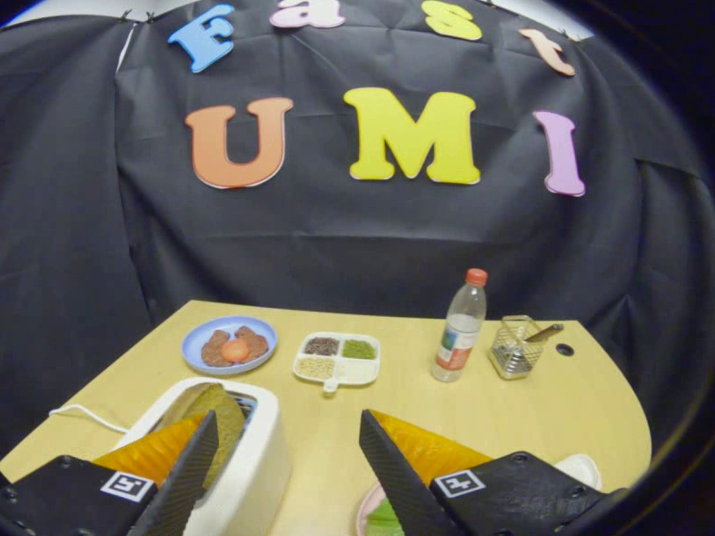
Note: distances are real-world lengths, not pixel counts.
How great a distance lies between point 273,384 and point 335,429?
153mm

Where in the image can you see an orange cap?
(477,278)

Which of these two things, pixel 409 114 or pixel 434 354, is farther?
pixel 409 114

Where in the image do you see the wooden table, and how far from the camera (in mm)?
(524, 416), 385 mm

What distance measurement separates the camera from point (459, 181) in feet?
2.518

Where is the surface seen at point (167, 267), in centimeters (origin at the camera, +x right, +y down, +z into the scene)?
(-59.4, -1.0, 78.7)

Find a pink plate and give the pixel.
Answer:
(365,507)

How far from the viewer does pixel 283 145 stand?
729mm

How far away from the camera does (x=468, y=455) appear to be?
8.5 centimetres

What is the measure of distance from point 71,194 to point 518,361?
3.844ft

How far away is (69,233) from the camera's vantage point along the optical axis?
495 millimetres

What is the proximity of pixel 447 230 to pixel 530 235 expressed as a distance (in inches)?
11.46

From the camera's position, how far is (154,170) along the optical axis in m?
0.684

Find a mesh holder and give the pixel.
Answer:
(515,347)

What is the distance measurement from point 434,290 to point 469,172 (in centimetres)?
41.0

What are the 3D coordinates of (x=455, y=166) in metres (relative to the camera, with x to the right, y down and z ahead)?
(0.291, -0.327, 0.754)

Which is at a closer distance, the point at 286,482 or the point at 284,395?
the point at 286,482

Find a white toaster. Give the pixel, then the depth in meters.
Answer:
(243, 489), 0.131 meters

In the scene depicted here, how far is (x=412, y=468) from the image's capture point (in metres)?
0.082

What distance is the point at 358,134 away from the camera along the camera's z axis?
728 millimetres

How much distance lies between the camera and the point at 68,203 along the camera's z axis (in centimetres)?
47.9

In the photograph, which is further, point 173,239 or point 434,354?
point 173,239
